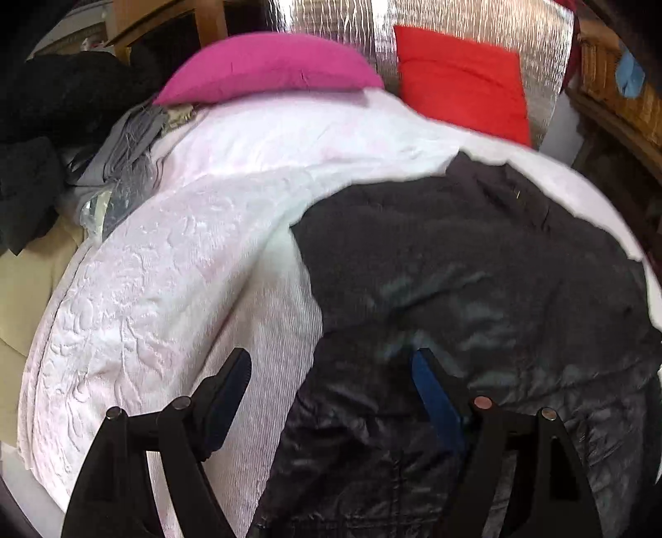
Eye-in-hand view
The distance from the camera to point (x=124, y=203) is 32 cm.
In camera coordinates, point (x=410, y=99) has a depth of 48 cm.
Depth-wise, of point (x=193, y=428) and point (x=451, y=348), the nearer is point (x=193, y=428).
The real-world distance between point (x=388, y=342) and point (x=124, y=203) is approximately 46 cm.
